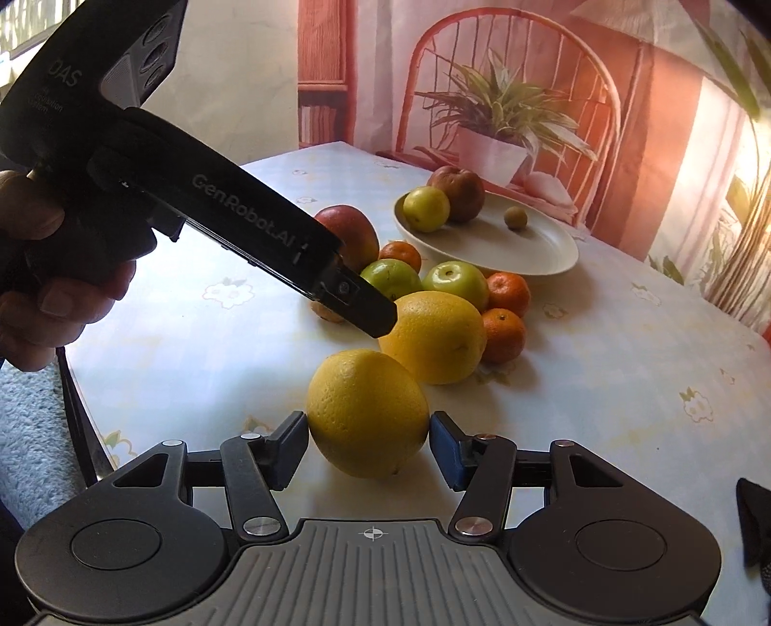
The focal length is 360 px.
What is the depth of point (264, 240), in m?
0.099
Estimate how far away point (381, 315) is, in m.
0.161
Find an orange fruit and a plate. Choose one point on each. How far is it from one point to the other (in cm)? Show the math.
Orange fruit: at (504, 329), depth ≈ 21.9 cm
Plate: at (544, 248), depth ≈ 35.2 cm
Offset across the image ≈ 13.9 cm
Depth offset = 35.2 - 21.9 = 13.3 cm
Straight-line distance = √(offset across the image² + depth offset²) = √(13.9² + 13.3²) = 19.2 cm
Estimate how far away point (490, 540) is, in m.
0.054
